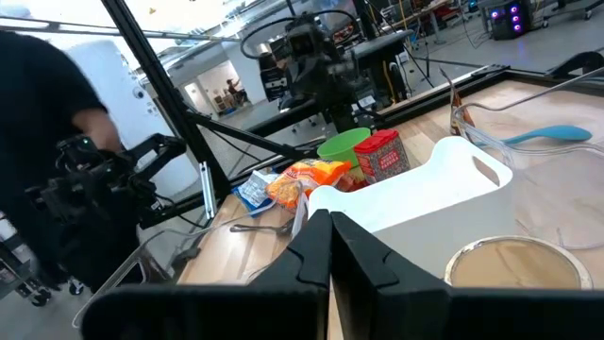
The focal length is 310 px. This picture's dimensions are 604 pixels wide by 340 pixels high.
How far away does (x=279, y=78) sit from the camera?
0.606m

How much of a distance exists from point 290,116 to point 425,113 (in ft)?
1.943

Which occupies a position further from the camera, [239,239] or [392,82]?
[392,82]

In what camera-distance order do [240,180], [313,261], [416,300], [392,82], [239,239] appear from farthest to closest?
[392,82]
[240,180]
[239,239]
[313,261]
[416,300]

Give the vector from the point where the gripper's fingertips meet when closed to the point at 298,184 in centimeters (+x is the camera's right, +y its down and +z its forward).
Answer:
(-1.6, 0.2, 36.8)

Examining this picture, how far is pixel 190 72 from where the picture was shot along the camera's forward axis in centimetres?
467.6

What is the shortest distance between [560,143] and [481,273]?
35.1 cm

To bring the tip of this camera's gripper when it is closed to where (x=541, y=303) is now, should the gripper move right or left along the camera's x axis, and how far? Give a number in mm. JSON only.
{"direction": "right", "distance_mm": 17}

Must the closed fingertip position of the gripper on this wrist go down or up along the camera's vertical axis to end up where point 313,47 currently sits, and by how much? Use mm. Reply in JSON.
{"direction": "up", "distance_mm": 245}

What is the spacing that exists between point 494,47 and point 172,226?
4963 millimetres

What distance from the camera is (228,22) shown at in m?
4.573

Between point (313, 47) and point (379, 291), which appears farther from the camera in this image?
point (313, 47)

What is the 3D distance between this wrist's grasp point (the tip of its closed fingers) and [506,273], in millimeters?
106

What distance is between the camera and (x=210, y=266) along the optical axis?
0.514 m

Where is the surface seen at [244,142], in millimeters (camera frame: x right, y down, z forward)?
(-146, -75, 787)

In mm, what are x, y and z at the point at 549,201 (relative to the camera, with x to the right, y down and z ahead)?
(259, 32, 318)

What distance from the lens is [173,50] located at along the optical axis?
14.990 ft

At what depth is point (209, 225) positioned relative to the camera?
0.691 m

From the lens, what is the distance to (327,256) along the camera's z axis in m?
0.071

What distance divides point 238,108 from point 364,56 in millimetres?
3912

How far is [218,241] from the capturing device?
59.0 centimetres

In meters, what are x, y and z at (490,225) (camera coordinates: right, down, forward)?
(0.163, 0.047, 0.264)

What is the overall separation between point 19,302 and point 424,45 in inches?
258.52

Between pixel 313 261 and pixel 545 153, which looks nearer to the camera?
pixel 313 261

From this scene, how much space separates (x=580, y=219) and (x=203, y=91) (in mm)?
4972

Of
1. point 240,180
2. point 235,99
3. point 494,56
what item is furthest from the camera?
point 235,99

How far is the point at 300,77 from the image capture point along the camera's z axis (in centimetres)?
52.0
